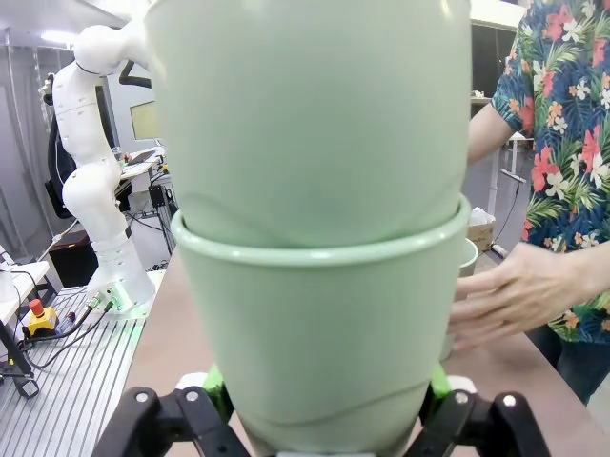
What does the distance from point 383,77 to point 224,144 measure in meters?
0.03

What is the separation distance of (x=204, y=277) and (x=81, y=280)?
2.56 metres

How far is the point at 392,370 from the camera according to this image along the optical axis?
8.0cm

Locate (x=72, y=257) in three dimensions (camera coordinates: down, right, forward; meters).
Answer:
(0.115, -1.621, 2.005)

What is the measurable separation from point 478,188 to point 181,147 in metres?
3.67

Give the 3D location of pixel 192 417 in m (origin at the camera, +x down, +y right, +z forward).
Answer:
(0.052, -0.033, 0.088)

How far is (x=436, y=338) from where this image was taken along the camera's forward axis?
0.09 metres

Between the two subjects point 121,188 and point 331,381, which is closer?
point 331,381

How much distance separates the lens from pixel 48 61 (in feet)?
11.72

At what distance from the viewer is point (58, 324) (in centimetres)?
78.6

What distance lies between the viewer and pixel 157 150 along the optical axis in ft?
9.98

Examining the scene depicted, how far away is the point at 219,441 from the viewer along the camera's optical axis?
7.9 centimetres

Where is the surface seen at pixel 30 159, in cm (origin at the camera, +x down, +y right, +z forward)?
(-105.9, -355.9, 331.6)

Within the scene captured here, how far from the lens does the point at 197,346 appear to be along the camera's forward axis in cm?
50.8

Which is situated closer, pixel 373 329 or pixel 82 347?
pixel 373 329

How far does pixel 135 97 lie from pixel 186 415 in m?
3.89

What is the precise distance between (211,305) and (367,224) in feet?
0.14

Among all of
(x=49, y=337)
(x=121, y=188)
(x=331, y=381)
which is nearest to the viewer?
(x=331, y=381)

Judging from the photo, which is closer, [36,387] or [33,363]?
[36,387]

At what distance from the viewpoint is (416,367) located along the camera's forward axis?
0.08 m

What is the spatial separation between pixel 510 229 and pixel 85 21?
5851mm

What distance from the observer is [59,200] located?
7.737 ft

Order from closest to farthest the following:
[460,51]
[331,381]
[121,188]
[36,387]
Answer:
1. [460,51]
2. [331,381]
3. [36,387]
4. [121,188]
